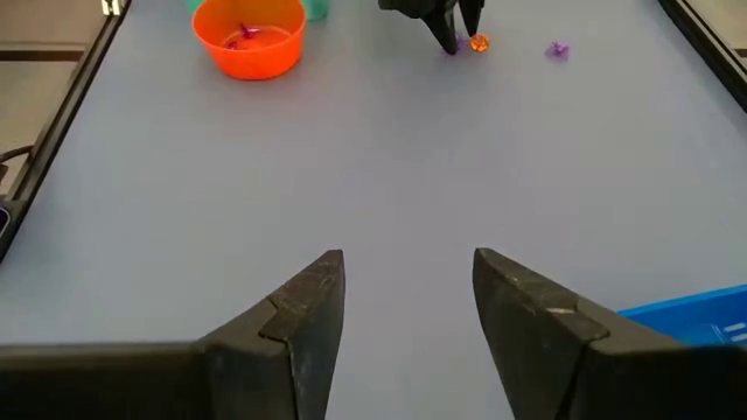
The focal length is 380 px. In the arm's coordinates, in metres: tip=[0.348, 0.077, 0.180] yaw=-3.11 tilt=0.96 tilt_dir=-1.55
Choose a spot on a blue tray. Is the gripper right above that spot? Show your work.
Blue tray: at (702, 319)
Going straight down, the gripper lands at: (383, 384)
Gap right in the picture ≈ 0.231 m
Gap up in the picture ≈ 0.040 m
Picture right, in the arm's axes = (cos(yaw), sin(yaw)) = (cos(-3.11), sin(-3.11)) = (-1.000, -0.032)
Picture up, in the arm's axes = (-sin(yaw), cos(yaw)) = (0.032, -1.000)
Move = gap right × picture right + gap up × picture up = 0.231 × (-1.000, -0.032) + 0.040 × (0.032, -1.000) = (-0.230, -0.047) m
Goal = tip + move = (0.348, 0.077) + (-0.230, -0.047) = (0.118, 0.030) m
Length of the move = √((-0.230)² + (-0.047)²) = 0.235 m
Lined up (within 0.02 m)? 0.235 ≥ 0.02, so no
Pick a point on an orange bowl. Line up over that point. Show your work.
Orange bowl: at (263, 56)
Going straight down, the gripper lands at: (383, 384)
Gap right in the picture ≈ -0.117 m
Gap up in the picture ≈ 0.294 m
Picture right, in the arm's axes = (cos(yaw), sin(yaw)) = (cos(-3.11), sin(-3.11)) = (-1.000, -0.032)
Picture up, in the arm's axes = (-sin(yaw), cos(yaw)) = (0.032, -1.000)
Move = gap right × picture right + gap up × picture up = -0.117 × (-1.000, -0.032) + 0.294 × (0.032, -1.000) = (0.126, -0.290) m
Goal = tip + move = (0.348, 0.077) + (0.126, -0.290) = (0.474, -0.213) m
Length of the move = √(0.126² + (-0.290)²) = 0.316 m
Lined up to begin with (within 0.02 m)? 0.316 ≥ 0.02, so no
